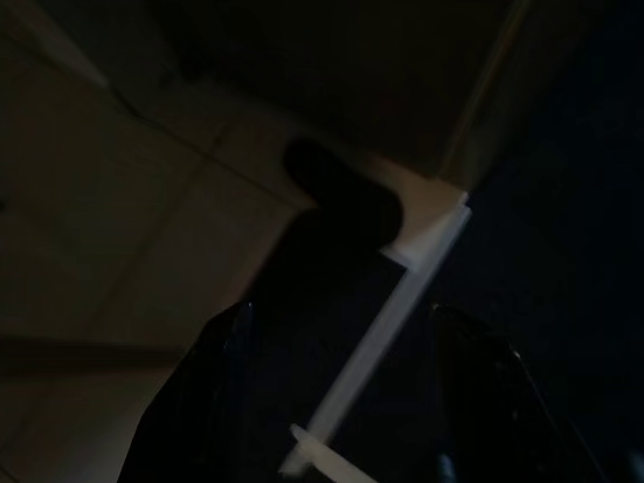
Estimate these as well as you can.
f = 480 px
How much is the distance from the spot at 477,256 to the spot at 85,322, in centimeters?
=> ~51.9 cm
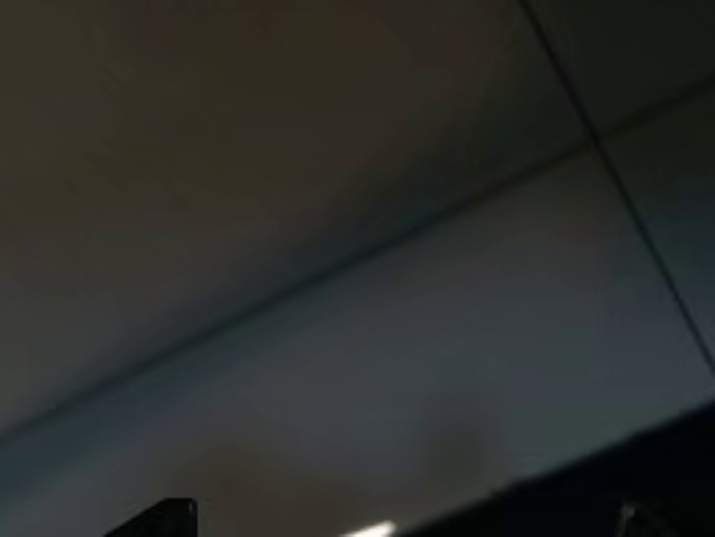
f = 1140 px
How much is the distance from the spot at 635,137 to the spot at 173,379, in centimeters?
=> ~30.4 cm
